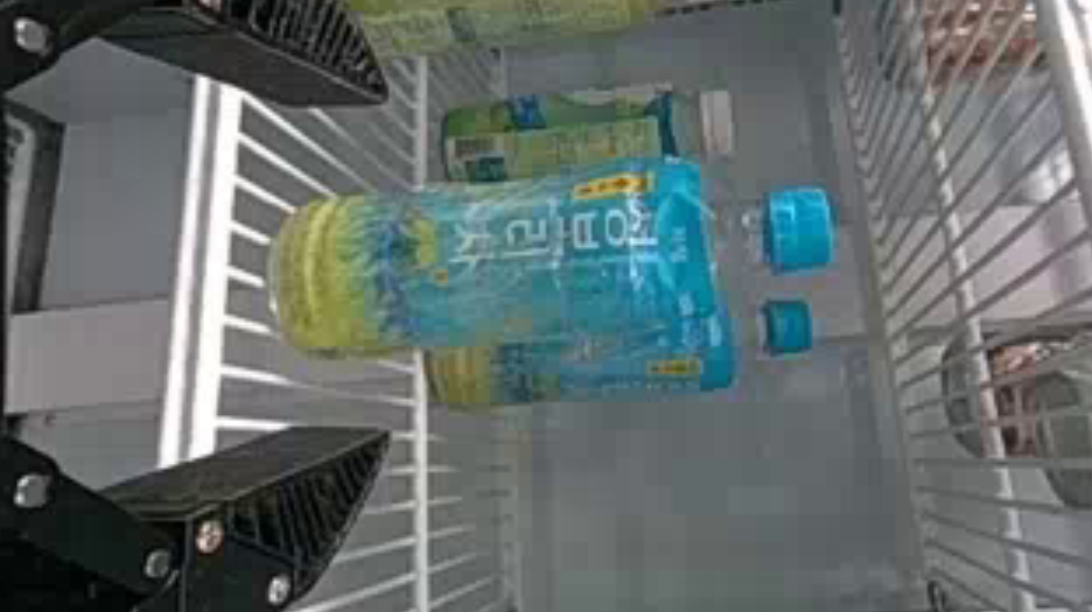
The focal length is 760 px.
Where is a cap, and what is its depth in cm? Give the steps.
Pixel: (796, 208)
Endpoints: (799, 190), (799, 271)
Size in pixels = 271 − 190 = 81 px
Physical size ≈ 2.9 cm
Depth = focal length × physical size / size in pixels = 760 × 2.9 / 81 = 27.2 cm
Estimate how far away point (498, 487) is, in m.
0.546
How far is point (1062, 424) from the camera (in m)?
0.280
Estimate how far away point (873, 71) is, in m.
0.506
